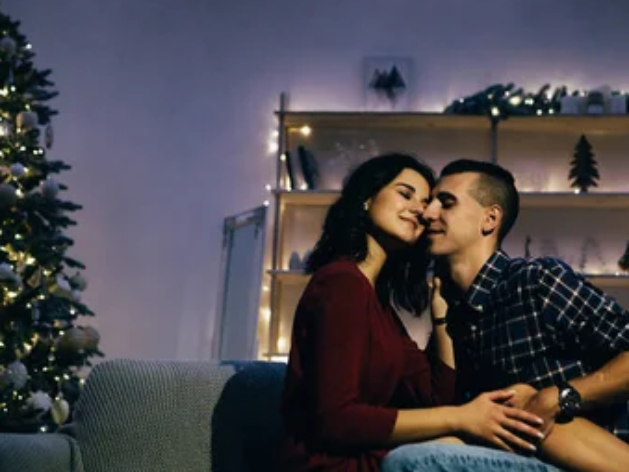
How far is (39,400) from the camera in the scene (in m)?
3.75

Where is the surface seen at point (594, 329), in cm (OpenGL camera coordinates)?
(62, -21, -198)

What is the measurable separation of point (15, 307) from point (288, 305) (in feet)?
5.92

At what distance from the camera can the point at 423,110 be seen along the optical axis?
5.39 meters

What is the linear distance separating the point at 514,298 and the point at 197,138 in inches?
148

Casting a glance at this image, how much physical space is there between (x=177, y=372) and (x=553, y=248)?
312 cm

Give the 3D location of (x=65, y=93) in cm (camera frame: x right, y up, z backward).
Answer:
(-153, 88, -571)

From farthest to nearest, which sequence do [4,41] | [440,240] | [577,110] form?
[577,110] > [4,41] > [440,240]

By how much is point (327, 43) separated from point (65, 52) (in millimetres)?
1637

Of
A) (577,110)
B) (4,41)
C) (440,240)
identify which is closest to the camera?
(440,240)

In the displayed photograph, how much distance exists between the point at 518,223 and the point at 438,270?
2953 mm

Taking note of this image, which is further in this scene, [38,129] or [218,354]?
[218,354]

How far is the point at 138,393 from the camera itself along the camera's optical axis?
2.54 meters

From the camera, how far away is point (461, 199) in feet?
7.49

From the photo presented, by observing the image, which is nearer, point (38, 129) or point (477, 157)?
point (38, 129)

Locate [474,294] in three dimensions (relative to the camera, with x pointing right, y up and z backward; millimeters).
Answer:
(388, -142, -2188)

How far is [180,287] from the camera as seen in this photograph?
5497 millimetres

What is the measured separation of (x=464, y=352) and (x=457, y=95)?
3.35m

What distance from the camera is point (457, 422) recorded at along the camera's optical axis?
6.25ft

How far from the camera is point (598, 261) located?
201 inches

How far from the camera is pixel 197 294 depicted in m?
5.49

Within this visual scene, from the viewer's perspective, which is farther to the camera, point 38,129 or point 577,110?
point 577,110

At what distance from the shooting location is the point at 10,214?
3962 millimetres
